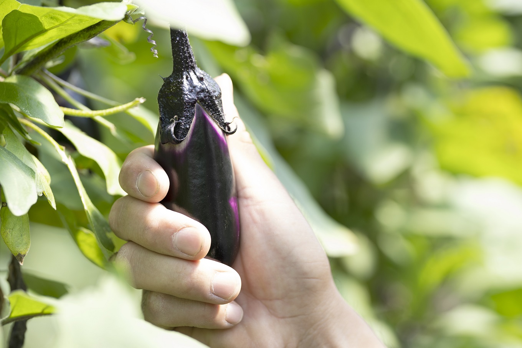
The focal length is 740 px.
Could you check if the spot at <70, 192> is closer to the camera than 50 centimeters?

yep

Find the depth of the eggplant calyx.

The camera is 30.4 centimeters from the eggplant calyx.

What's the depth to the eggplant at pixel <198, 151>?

Roughly 30.8 centimeters.

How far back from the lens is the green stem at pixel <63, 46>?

The depth is 30.9 centimeters.

